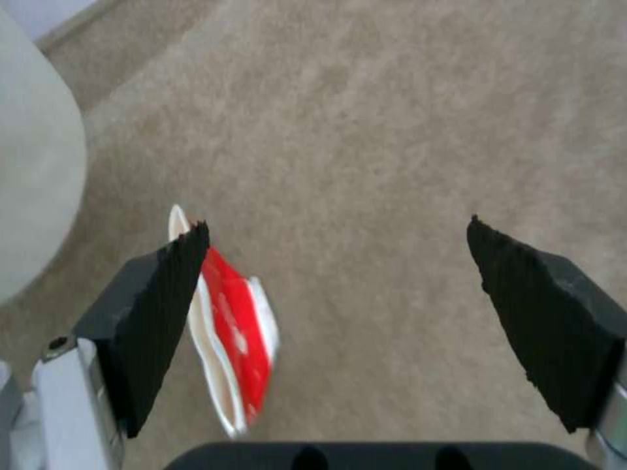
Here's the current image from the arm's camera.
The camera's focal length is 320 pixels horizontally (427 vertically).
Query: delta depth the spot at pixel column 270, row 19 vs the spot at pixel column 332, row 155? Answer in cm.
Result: Seen from the camera, the spot at pixel column 270, row 19 lies further off than the spot at pixel column 332, row 155 by about 11.3 centimeters.
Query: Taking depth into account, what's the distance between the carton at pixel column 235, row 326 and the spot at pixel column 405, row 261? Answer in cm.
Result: The carton at pixel column 235, row 326 and the spot at pixel column 405, row 261 are 19.9 centimeters apart.
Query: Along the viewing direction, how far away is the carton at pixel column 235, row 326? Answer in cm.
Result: The carton at pixel column 235, row 326 appears at a camera distance of 31.5 centimeters.
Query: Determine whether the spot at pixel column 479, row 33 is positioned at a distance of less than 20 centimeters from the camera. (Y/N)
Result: N
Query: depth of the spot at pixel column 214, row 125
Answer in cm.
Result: The spot at pixel column 214, row 125 appears at a camera distance of 45.5 centimeters.
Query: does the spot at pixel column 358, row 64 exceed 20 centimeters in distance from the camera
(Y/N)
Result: Y
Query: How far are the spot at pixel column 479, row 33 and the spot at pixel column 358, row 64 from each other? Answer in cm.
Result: The straight-line distance between the spot at pixel column 479, row 33 and the spot at pixel column 358, row 64 is 21.3 centimeters.
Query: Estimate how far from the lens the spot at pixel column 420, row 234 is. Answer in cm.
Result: The estimated depth of the spot at pixel column 420, row 234 from the camera is 38.4 centimeters.
